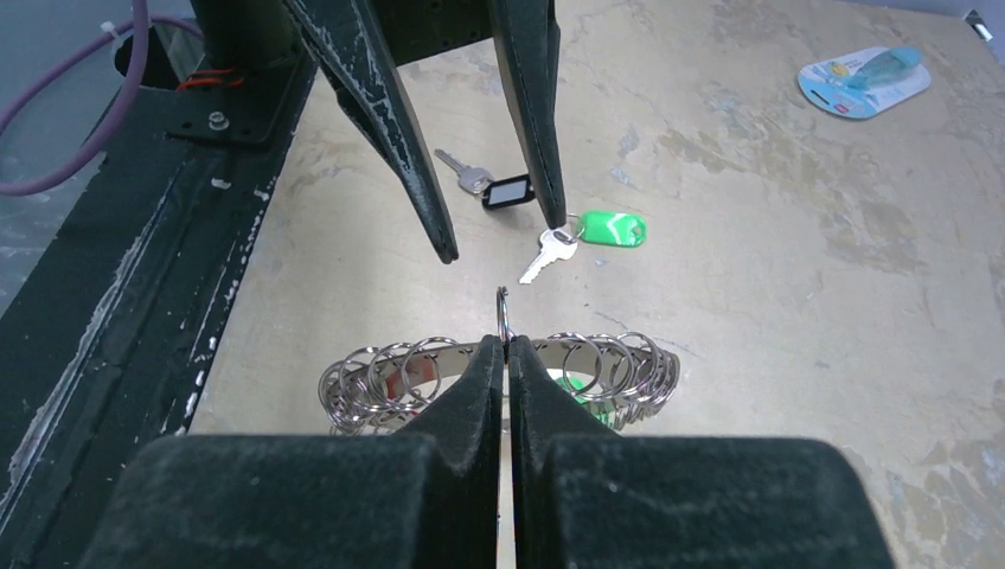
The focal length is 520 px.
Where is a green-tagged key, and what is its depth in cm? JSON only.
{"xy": [608, 228], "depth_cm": 35.3}
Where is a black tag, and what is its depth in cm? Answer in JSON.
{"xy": [507, 192], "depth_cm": 35.3}
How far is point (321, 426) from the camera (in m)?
0.271
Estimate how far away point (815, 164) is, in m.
0.431
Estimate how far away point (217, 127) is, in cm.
35.6
